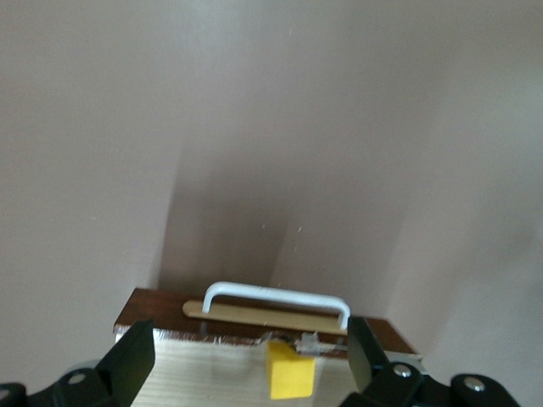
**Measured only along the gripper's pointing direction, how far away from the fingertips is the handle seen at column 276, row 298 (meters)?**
Estimated 0.184 m.

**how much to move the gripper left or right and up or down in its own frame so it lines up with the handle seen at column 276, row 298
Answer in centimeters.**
Go 1.5 cm to the right and 6.2 cm down.

